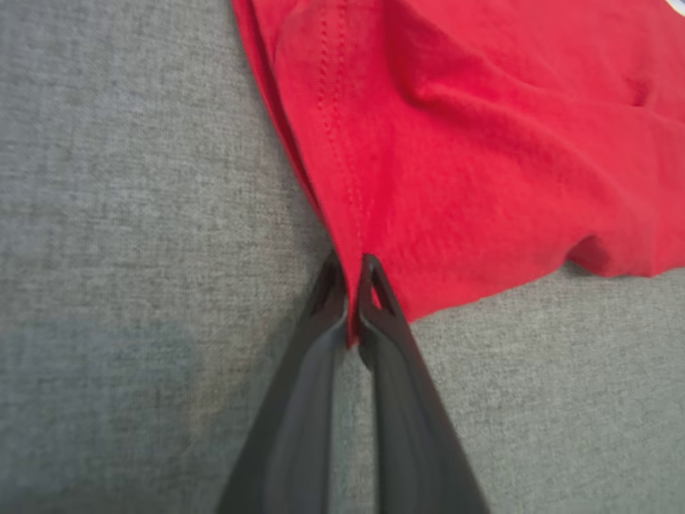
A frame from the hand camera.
depth to the spot at pixel (285, 261) (centimetres): 9.1
the spot at pixel (599, 494) depth from viewpoint (centimetres): 12.5
the spot at pixel (539, 393) depth value (centimetres): 11.9
true distance the spot at pixel (156, 480) to the spot at pixel (661, 156) (centimetres): 25.4
point-to-point distance the spot at pixel (312, 72)–the spot at pixel (230, 28) (centimetres): 2.6
far object the spot at pixel (661, 156) vs the spot at pixel (312, 72): spot at pixel (661, 156)
